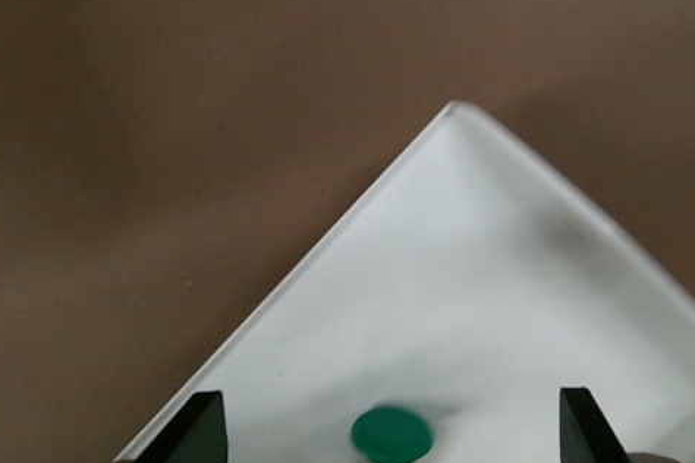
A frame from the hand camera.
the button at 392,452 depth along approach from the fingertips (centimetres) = 12.2
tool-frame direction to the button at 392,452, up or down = down
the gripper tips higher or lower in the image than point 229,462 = higher
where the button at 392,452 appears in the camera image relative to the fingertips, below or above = below
